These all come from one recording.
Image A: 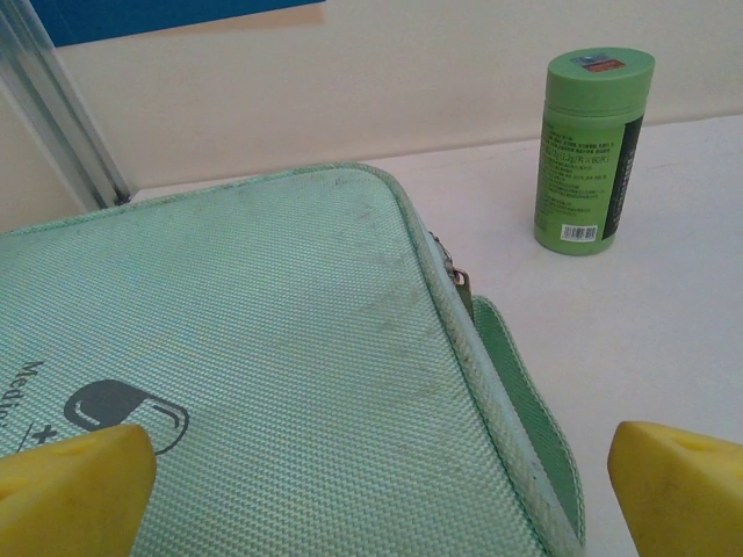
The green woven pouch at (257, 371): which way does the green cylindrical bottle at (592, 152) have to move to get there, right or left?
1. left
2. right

1.

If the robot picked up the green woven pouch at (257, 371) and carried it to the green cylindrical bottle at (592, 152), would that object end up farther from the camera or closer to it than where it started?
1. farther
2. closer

1.

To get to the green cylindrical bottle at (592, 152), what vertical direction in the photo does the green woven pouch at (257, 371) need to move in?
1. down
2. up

2.

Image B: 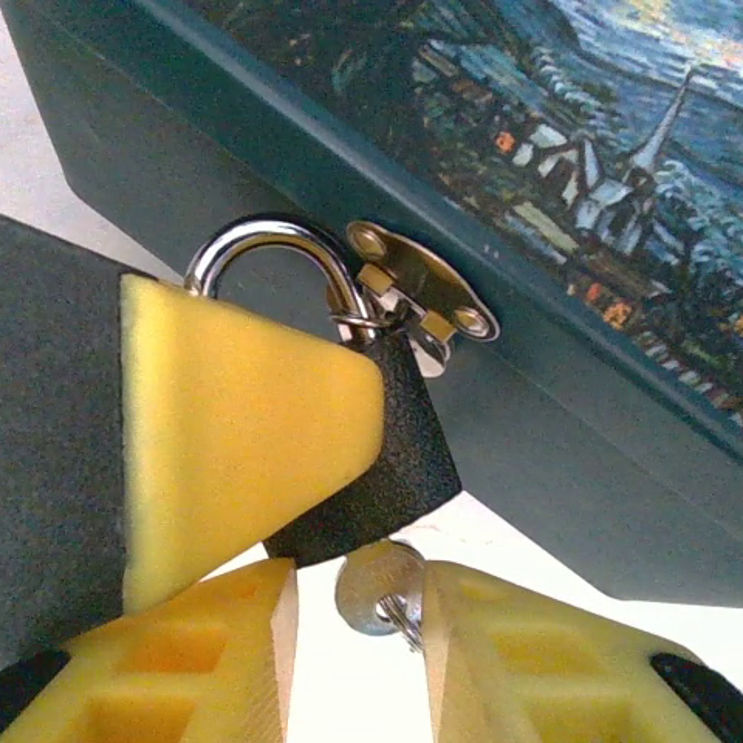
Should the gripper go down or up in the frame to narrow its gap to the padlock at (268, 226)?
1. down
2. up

2.

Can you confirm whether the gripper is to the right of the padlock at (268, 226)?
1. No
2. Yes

2.

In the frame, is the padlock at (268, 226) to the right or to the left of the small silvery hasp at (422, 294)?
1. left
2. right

1.

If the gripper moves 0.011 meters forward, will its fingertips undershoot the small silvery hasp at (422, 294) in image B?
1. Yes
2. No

1.

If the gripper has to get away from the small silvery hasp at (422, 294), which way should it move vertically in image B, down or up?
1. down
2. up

1.

